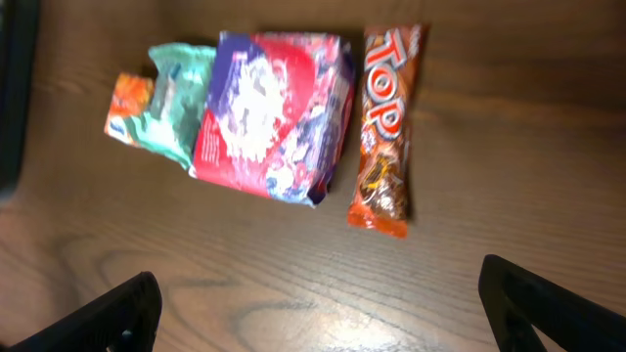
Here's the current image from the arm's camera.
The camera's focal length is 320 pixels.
1. For pointing straight at the orange packet at (394, 43), is the needed shift up or down in the camera frame?
Up from the camera's view.
2. Quick one: depth of the teal wrapper packet at (168, 123)? In centimetres, please. No need to be exact.
31 cm from the camera.
3. lateral delta fingertips to the teal wrapper packet at (168, 123)
In centimetres, please. No need to be exact.
Just about 14 cm to the left.
4. In this picture, the orange packet at (394, 43) is left of the gripper or right?
From what I can see, right.
5. How far ahead of the fingertips is the orange packet at (394, 43), measured along the gripper's pointing direction? In centimetres, please. No need to be exact.
It's 20 cm.
